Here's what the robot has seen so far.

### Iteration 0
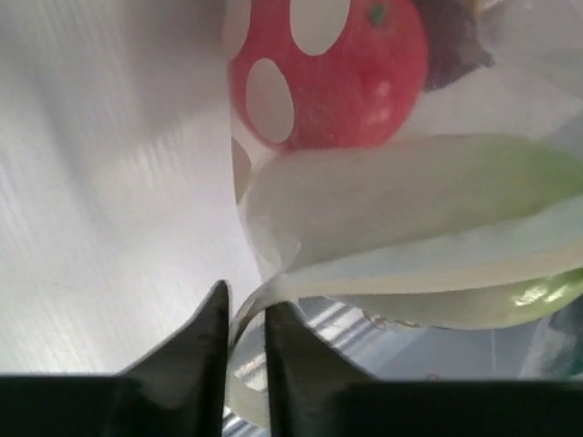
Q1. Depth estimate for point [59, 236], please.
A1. It's 21.8 centimetres away.

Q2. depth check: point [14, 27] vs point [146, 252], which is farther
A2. The farther one is point [146, 252].

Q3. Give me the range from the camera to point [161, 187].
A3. It's 24.6 centimetres away.

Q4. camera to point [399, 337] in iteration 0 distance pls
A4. Around 50.7 centimetres.

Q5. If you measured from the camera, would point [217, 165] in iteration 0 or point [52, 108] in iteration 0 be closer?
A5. Point [52, 108] in iteration 0, it seems.


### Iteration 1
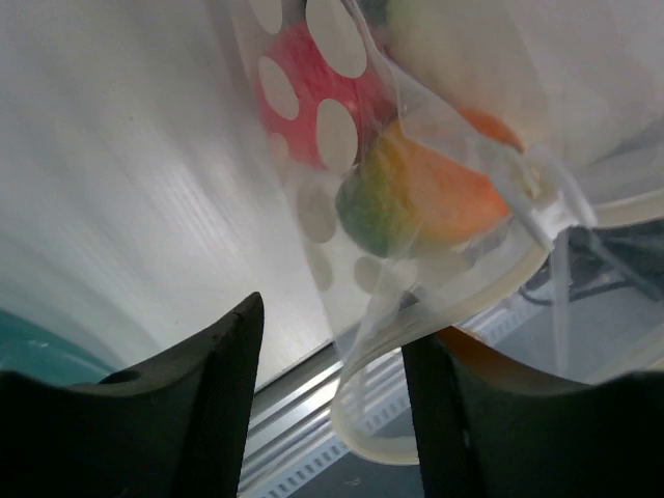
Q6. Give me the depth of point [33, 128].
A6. I'd say 21.4 centimetres.


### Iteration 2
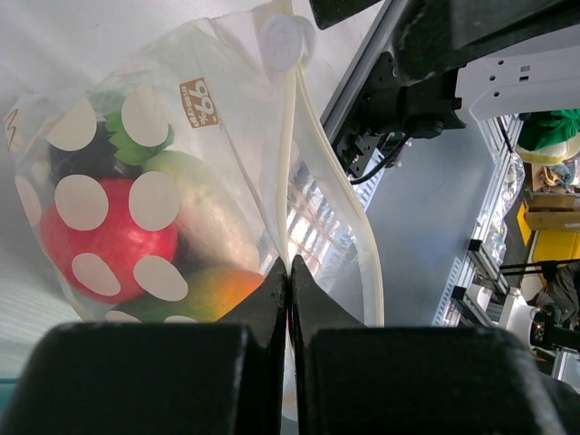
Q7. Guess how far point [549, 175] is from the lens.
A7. I'd estimate 240.5 centimetres.


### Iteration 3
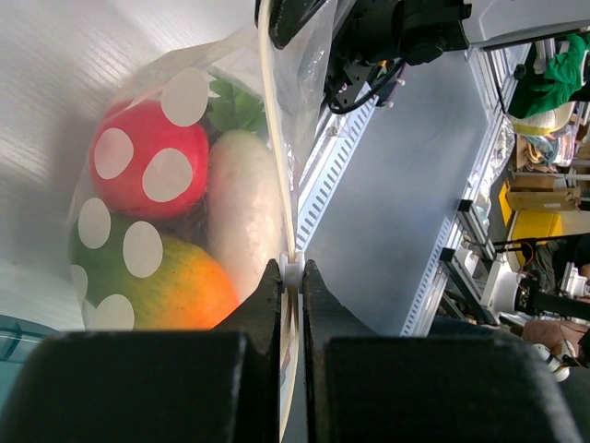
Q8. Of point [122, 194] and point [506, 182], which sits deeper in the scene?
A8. Point [506, 182] is more distant.

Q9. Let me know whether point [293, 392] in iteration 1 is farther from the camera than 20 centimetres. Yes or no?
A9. yes

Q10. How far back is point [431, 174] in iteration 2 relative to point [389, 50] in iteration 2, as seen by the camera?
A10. Approximately 12.8 centimetres.

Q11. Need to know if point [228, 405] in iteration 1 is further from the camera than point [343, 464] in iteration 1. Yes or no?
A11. no

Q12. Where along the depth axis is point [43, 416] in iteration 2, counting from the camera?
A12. The camera is 3.0 centimetres from point [43, 416] in iteration 2.

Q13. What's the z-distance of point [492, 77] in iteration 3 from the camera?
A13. About 83.9 centimetres from the camera.

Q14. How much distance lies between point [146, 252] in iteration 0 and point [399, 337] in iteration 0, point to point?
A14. Best guess: 32.8 centimetres.

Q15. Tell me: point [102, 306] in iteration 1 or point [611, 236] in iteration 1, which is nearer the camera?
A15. That's point [102, 306] in iteration 1.

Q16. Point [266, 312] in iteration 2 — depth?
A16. I'd estimate 8.8 centimetres.

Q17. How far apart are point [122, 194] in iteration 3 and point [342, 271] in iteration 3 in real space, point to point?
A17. Best guess: 38.3 centimetres.

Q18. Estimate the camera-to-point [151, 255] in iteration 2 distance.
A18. Point [151, 255] in iteration 2 sits about 19.5 centimetres away.

